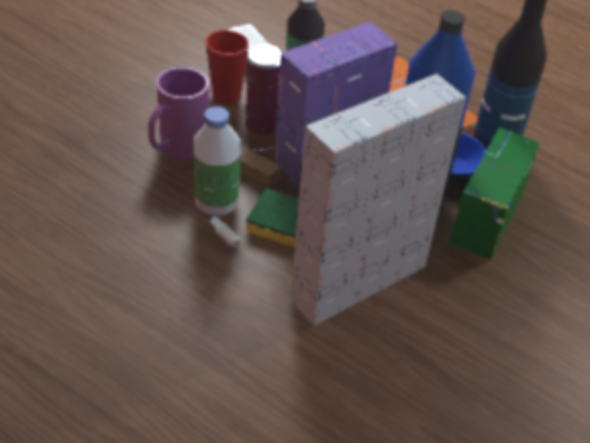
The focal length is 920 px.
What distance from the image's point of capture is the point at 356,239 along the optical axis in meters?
1.101

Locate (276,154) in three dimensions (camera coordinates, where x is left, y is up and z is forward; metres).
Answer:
(0.024, 0.099, 1.370)

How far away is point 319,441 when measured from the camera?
105.2cm

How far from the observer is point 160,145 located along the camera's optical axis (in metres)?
1.346

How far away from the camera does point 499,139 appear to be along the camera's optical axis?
1.302 m

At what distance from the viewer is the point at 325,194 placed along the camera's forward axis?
101.5cm

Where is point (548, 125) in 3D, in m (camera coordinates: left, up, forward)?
(-0.422, 0.160, 1.497)

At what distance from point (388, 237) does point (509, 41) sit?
0.361m

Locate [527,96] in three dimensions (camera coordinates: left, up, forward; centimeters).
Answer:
(-34.3, 18.3, 132.7)

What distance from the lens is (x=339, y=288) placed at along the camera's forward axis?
1151 mm

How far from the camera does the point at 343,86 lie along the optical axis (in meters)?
1.273

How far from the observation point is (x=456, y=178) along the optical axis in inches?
53.75

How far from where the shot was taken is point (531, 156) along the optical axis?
4.204 feet
